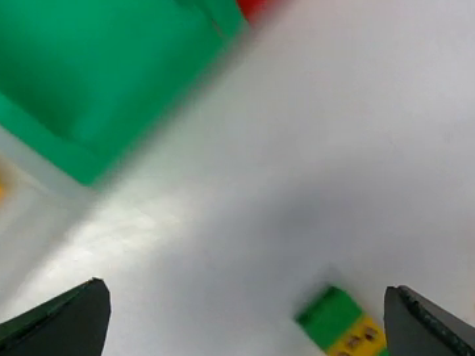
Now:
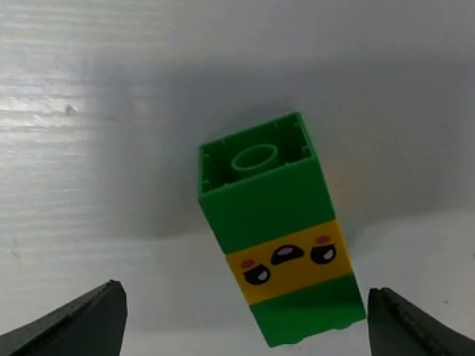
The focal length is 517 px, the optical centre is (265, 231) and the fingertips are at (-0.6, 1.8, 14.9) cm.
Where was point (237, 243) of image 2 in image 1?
[327, 344]
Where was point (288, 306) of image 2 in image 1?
out of view
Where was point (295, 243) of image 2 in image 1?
[355, 335]
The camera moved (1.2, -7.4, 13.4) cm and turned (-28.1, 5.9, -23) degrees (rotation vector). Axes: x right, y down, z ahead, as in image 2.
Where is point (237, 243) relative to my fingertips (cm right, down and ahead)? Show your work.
Match in image 1: (327, 344)
Lens distortion: small
Without the rotation = (327, 344) rotated by (28.1, -5.9, 23) degrees = (276, 97)
Parallax in y = 97 − 243 = -146 px
Pixels from centre = 97 − 231 = -134 px
Depth = (focal length × move down − pixels from centre × move ahead) / parallax = (517 × (-7.4) − (-134) × 13.4) / (-146) = (-3825.8 − (-1795.6)) / (-146) = -2030.2 / (-146) = 13.9 cm
Right of the camera = (x − centre x) × depth / focal length = (237 − 265) × 13.9 / 517 = -0.8 cm
Down from the camera = (y − centre y) × depth / focal length = (243 − 231) × 13.9 / 517 = 0.3 cm
Offset = (right, down, depth) − fingertips = (-0.8, 0.3, 13.9) − (-0.6, 1.8, 14.9) = (-0.2, -1.5, -1.0) cm
Between the fingers? maybe
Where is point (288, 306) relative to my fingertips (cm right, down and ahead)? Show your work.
Match in image 1: out of view, so can't triangulate
Estimated depth ≈ 14.7 cm
Right of the camera = (x − centre x) × depth / focal length = (288 − 265) × 14.7 / 517 = 0.7 cm
Down from the camera = (y − centre y) × depth / focal length = (306 − 231) × 14.7 / 517 = 2.1 cm
Offset = (right, down, depth) − fingertips = (0.7, 2.1, 14.7) − (-0.6, 1.8, 14.9) = (1.3, 0.3, -0.2) cm
Between the fingers? yes
